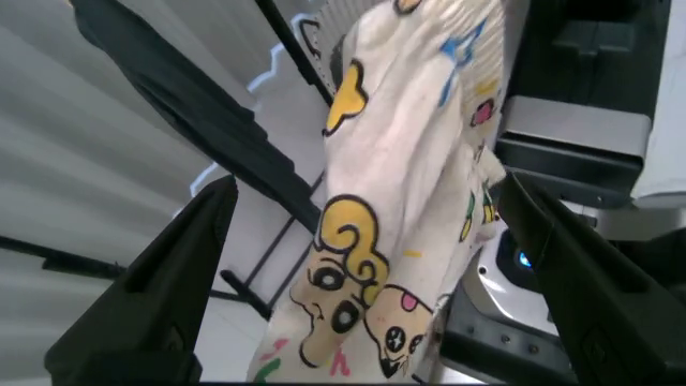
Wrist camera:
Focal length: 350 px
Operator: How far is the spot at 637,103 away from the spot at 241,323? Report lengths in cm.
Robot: 129.3
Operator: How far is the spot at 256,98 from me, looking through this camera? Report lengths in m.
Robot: 1.773
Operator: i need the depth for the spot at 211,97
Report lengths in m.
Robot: 0.723
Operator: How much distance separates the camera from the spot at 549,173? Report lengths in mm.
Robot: 395
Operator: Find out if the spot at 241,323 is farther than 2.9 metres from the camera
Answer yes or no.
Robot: No
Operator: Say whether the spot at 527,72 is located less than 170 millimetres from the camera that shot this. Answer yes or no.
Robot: No
